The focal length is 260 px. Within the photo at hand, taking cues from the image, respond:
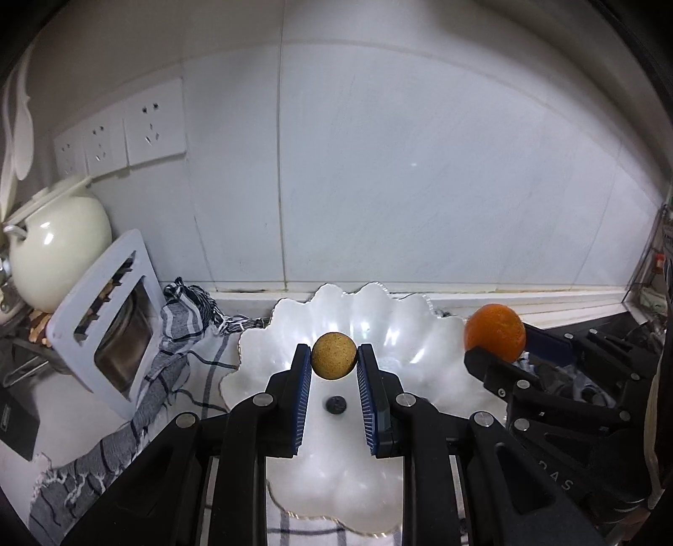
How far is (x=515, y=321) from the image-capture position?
0.441ft

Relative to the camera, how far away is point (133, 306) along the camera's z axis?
0.27m

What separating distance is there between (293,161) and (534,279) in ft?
1.50

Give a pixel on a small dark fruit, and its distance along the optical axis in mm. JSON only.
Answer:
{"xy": [335, 405], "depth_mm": 256}

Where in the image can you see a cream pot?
(55,244)

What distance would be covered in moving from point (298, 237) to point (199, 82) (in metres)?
0.23

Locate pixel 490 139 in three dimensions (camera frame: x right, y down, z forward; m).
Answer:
(0.191, -0.177, 0.235)

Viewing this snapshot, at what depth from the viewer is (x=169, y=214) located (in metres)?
0.28

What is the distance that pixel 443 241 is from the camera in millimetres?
326

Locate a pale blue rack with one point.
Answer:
(105, 315)

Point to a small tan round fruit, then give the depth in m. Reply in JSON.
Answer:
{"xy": [335, 356], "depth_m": 0.113}

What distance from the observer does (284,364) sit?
0.28 meters

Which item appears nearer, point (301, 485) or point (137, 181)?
point (301, 485)

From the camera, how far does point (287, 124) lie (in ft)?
0.75

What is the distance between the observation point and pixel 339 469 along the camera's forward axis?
208mm

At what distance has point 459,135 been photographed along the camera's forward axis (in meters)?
0.23

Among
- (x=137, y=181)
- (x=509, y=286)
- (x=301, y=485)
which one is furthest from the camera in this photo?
(x=509, y=286)

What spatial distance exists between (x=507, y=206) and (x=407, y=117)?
0.19 meters

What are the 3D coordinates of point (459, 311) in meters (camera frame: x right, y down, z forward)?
(0.205, 0.042, 0.386)

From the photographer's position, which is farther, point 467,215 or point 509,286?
point 509,286

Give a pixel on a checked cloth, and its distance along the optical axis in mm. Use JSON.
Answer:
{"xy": [168, 370], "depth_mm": 262}

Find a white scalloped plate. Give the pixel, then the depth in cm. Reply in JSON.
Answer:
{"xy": [391, 336], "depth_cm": 33.5}

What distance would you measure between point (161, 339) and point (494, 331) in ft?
1.22
